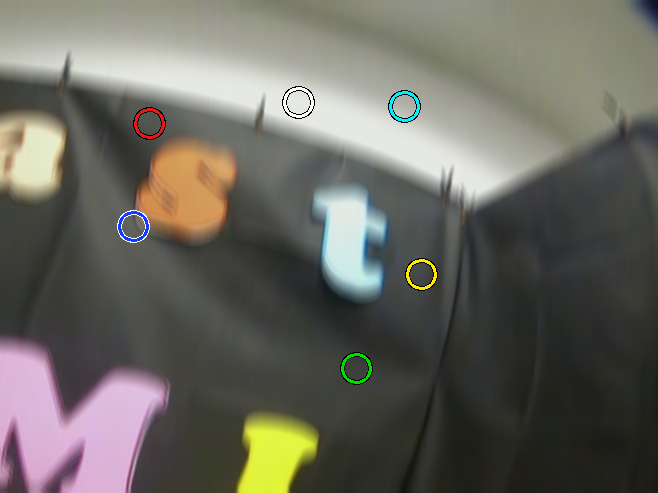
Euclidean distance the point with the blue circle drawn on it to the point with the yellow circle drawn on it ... 66 centimetres
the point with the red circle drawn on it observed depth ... 97 centimetres
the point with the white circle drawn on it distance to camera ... 123 centimetres
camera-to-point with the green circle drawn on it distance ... 94 centimetres
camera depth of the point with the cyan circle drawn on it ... 142 centimetres
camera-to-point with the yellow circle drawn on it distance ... 111 centimetres
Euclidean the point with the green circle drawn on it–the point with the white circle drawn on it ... 79 centimetres
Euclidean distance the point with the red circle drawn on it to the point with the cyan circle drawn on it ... 81 centimetres
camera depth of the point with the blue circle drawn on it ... 84 centimetres
